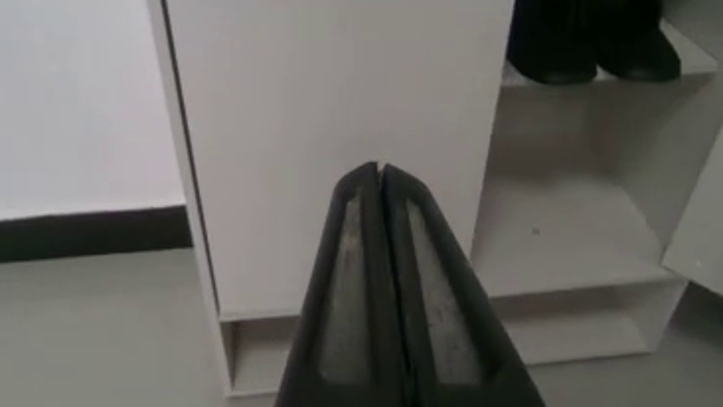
Q: In terms of distance to the camera, which is greater: the spot at column 552, row 115 or the spot at column 591, row 236?
A: The spot at column 552, row 115
Q: I'm trying to figure out if the spot at column 510, row 269 or the spot at column 506, row 127 is closer to the camera. Which?
A: The spot at column 510, row 269
Q: camera to the spot at column 688, row 208 distance pls
Roughly is fine. Don't use digits.
A: Sixty-five centimetres
Q: What's the z-distance of the spot at column 89, row 109 from the camera? Roughly is fine. Don't use digits.
A: Seventy-seven centimetres
Q: Estimate how far from the lens the spot at column 36, row 12 is. Roughly is fine. Don't use digits.
A: Sixty-nine centimetres
